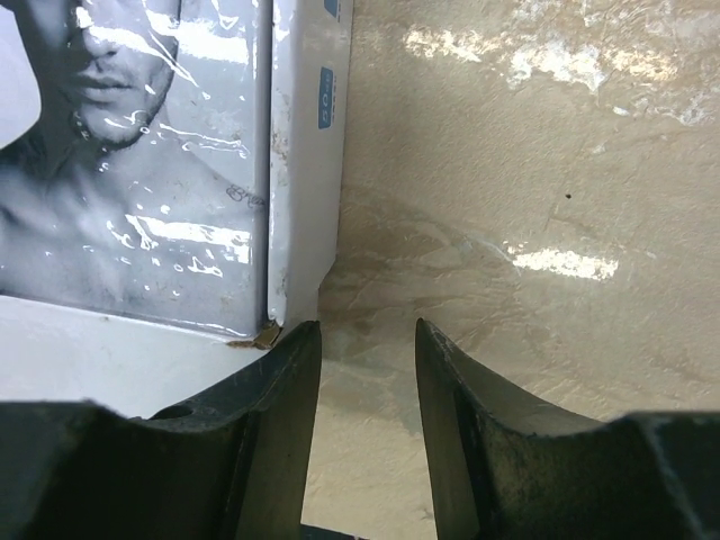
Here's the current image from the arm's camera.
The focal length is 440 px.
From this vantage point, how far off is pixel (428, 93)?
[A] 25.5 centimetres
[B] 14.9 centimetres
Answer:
[B] 14.9 centimetres
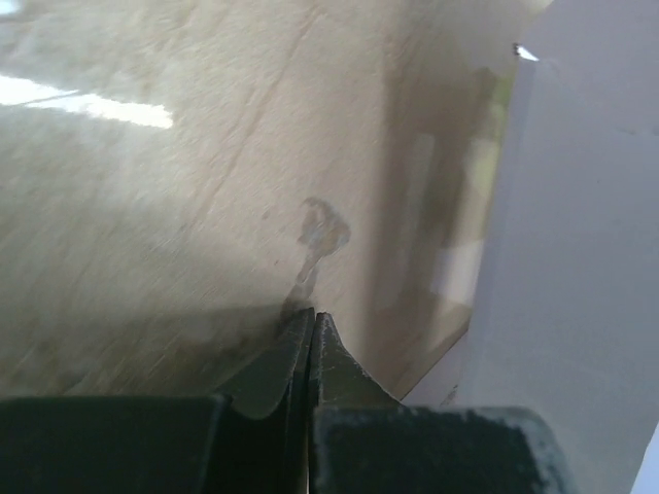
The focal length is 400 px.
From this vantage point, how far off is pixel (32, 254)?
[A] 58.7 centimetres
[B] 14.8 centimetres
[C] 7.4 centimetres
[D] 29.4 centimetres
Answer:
[C] 7.4 centimetres
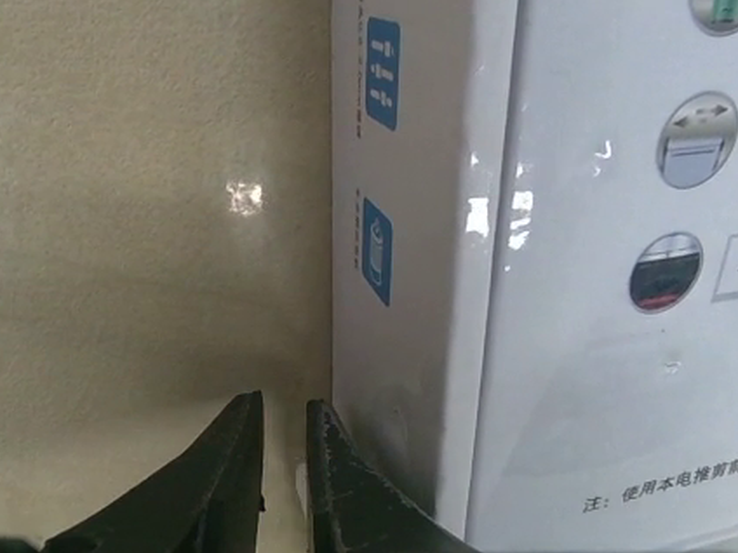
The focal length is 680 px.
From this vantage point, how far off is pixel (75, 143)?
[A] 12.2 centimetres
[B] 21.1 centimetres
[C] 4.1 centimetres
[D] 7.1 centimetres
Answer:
[A] 12.2 centimetres
